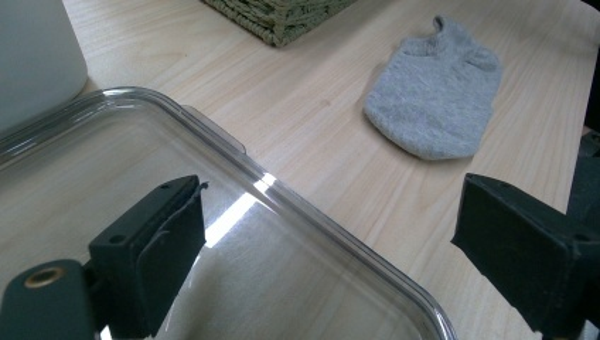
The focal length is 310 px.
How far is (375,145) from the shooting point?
177 mm

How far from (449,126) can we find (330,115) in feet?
0.251

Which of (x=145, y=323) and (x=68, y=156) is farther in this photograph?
(x=68, y=156)

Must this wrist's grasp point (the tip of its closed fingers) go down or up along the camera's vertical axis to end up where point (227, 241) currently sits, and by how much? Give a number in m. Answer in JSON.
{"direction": "down", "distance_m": 0.024}

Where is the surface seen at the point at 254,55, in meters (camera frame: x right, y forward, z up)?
(-0.029, 0.198, 0.073)

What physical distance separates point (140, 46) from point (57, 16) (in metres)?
0.058

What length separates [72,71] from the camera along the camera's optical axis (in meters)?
0.143

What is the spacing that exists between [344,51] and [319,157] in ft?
0.322

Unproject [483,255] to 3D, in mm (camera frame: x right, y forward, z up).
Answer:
(50, 83, -24)

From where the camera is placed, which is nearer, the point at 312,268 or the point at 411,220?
the point at 312,268

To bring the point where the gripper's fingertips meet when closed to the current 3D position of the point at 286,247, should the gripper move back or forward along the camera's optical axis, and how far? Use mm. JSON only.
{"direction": "forward", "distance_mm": 21}

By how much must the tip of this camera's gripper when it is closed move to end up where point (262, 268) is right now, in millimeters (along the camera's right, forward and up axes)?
(-26, 14, -34)

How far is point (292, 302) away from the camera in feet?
0.397

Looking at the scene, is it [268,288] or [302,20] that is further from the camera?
[302,20]

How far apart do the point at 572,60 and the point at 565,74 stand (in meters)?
0.032

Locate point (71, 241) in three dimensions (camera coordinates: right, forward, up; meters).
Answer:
(-0.088, 0.117, -0.028)

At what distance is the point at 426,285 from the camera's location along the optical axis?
0.449ft

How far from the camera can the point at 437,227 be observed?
15.5 cm

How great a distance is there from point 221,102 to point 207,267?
9.1 centimetres

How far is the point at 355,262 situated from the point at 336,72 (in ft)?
0.416

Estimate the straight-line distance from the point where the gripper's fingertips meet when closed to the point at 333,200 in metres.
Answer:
0.041

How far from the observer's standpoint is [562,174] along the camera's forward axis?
7.70 inches

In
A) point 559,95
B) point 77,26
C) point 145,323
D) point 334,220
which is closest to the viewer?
point 145,323

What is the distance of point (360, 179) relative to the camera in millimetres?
162

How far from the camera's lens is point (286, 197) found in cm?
14.6

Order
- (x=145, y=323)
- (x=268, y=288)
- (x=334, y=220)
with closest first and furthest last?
(x=145, y=323) → (x=268, y=288) → (x=334, y=220)

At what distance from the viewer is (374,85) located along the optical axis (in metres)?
0.198
